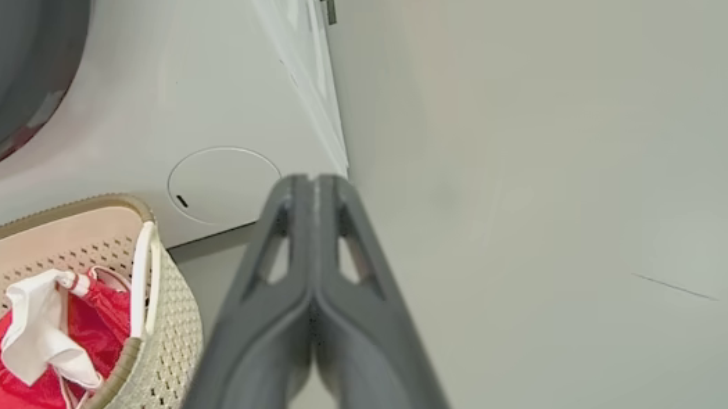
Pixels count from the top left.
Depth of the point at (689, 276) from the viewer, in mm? Looks like 542 mm.
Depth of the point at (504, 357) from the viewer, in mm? Looks like 535 mm.
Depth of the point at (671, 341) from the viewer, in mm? Looks like 520 mm.
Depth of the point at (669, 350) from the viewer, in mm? Looks like 517 mm.
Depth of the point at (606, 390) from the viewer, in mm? Looks like 510 mm.
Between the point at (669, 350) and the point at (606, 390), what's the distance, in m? 0.053 m or so.
